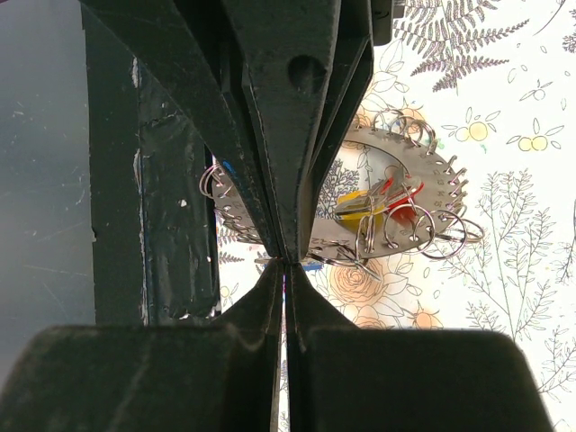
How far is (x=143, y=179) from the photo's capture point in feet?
1.008

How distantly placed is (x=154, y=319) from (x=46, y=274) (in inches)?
5.02

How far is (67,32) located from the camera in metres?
0.343

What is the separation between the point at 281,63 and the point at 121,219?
28.2 centimetres

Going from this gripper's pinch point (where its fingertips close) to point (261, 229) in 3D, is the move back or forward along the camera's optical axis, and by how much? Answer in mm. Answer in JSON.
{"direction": "back", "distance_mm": 27}

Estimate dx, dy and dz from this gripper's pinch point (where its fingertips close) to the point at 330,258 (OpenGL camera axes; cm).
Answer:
(2.2, 0.0, -2.4)

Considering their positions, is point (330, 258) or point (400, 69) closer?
point (330, 258)

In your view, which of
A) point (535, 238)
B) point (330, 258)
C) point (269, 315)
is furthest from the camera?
point (535, 238)

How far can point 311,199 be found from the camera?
120 millimetres

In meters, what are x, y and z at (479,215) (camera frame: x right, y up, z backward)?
(0.125, 0.003, -0.231)

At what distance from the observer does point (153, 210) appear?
30.4 cm

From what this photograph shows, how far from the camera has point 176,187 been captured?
29.9 cm

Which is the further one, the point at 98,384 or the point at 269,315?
the point at 269,315

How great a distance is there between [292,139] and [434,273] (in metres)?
0.186

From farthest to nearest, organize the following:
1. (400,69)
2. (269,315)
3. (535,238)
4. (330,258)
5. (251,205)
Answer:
(400,69), (535,238), (330,258), (251,205), (269,315)

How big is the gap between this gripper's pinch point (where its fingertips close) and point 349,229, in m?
0.046

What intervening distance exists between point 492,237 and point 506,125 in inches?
2.89

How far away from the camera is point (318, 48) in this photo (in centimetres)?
6.8

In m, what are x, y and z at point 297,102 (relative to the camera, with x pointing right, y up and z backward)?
(0.002, 0.027, -0.080)

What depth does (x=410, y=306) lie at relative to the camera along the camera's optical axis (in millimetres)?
240

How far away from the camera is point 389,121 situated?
0.821ft

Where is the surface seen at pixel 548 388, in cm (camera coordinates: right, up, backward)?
(16.0, -10.3, -21.5)

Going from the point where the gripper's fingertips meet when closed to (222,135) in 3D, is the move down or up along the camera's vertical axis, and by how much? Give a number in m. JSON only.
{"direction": "up", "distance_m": 0.042}

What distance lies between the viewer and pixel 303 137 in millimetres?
87

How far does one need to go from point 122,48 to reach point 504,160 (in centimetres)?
32.9

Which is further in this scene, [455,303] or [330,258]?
[455,303]
